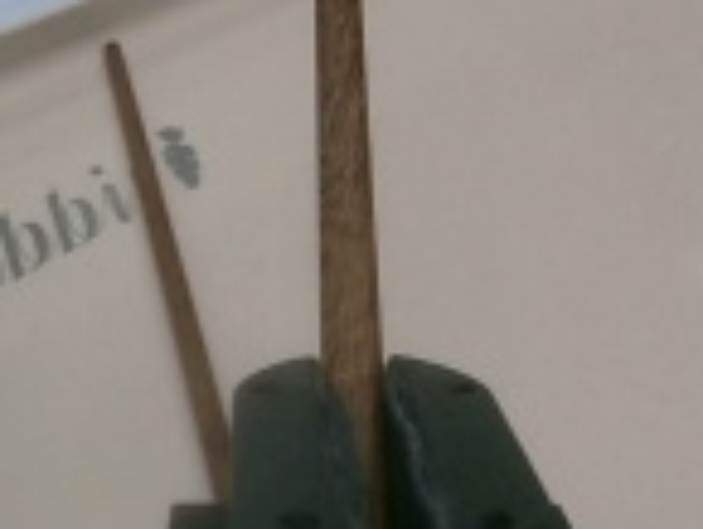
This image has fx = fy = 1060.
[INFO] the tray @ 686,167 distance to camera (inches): 12.0
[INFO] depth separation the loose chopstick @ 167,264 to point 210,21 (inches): 2.3
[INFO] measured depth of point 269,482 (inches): 3.2
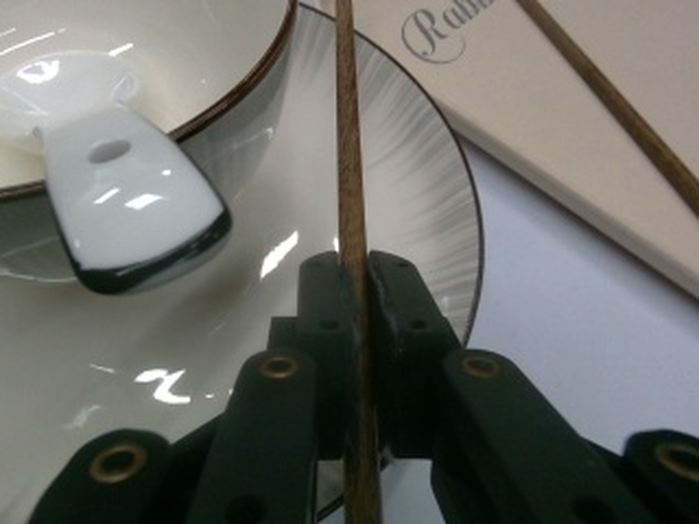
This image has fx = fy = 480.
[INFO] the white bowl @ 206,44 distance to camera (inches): 5.1
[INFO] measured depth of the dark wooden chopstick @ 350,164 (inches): 4.6
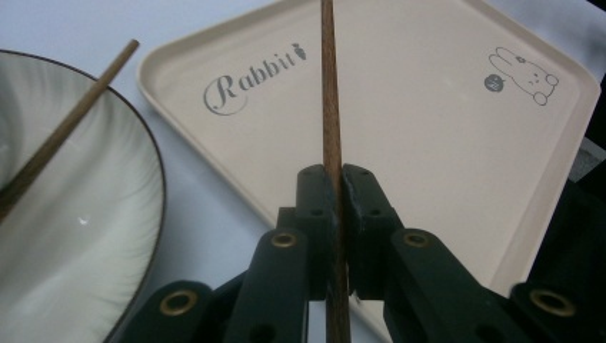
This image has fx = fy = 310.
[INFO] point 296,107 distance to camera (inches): 8.7
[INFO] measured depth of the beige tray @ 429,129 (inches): 9.6
